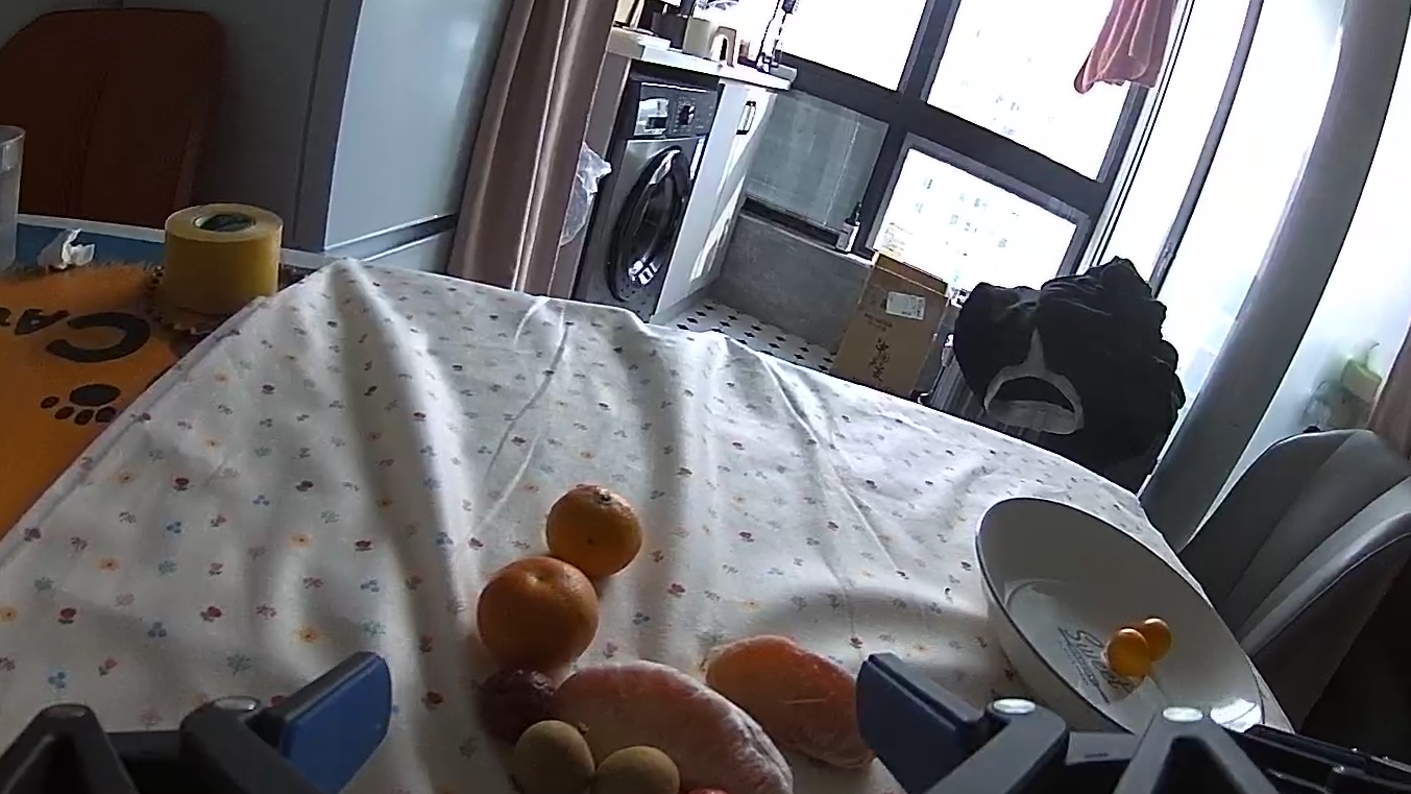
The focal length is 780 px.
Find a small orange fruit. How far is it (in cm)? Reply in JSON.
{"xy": [591, 522], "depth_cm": 31.3}
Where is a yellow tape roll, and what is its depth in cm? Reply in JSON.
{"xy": [220, 249], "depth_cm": 41.1}
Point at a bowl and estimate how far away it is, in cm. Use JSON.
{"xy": [1066, 579], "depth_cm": 41.0}
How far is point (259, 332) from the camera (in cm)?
39.3
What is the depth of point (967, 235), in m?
2.609
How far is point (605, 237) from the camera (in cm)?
173.3
